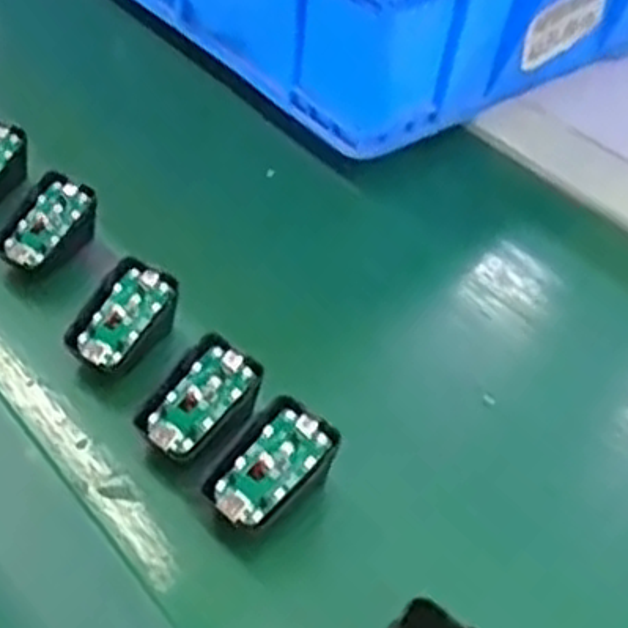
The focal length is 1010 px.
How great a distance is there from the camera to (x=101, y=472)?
1.737ft

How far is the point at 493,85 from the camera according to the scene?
0.768m

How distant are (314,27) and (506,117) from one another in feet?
0.527

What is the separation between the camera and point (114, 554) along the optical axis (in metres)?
0.499

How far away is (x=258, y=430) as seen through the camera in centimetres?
52.0

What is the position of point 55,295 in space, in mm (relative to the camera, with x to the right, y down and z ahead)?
(-165, -12, 630)

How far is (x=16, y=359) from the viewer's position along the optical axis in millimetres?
583

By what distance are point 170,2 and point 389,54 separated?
251 millimetres

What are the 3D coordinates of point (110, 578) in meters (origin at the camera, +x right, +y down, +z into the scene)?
(-0.101, 0.132, 0.493)

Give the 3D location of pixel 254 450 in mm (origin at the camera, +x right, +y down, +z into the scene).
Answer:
(-31, 69, 514)

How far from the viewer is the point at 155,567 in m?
0.496

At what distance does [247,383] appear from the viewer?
53.9 cm

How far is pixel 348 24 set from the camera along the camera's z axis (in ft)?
2.225

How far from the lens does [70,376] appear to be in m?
0.582

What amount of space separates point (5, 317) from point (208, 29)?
1.035 ft
